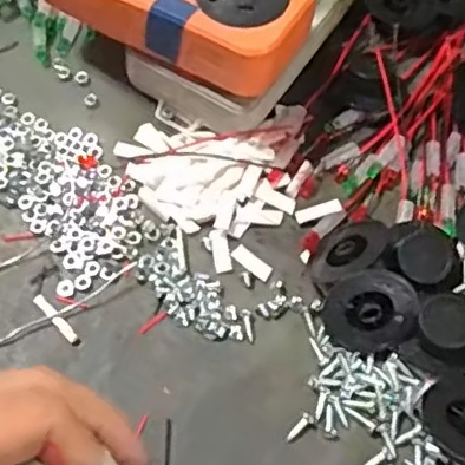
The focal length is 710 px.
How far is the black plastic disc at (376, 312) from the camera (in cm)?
29.6
